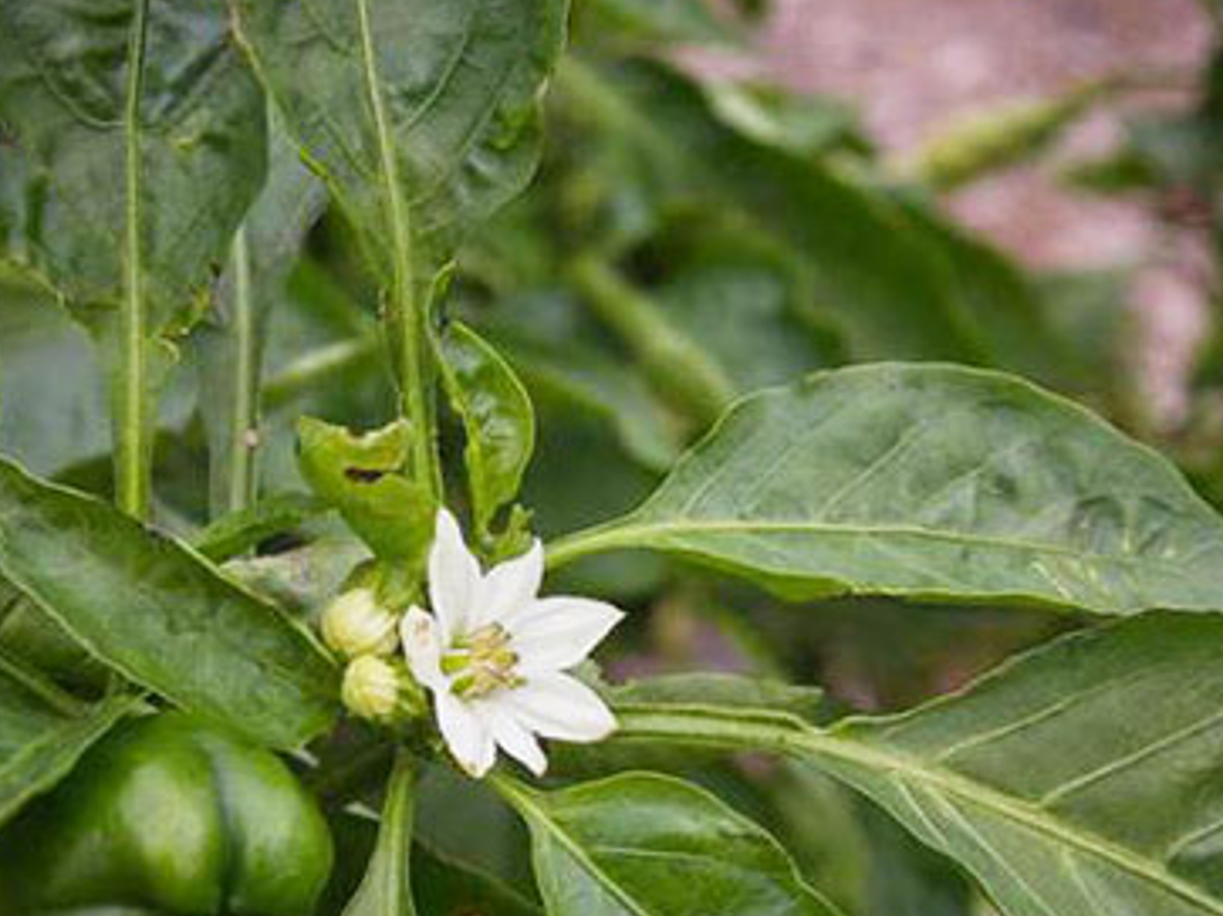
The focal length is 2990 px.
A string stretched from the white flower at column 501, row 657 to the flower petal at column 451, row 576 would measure 0.01 m.
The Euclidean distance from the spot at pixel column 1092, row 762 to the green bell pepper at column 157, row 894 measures 0.11 m.
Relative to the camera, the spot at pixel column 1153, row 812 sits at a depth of 0.34 m.
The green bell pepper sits 0.32 m from the camera.
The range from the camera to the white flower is 0.34 m.
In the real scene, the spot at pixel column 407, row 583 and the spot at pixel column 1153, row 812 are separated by 0.09 m, point to point.
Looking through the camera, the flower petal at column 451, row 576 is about 0.34 m away.
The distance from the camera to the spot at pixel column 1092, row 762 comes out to 0.34 m.
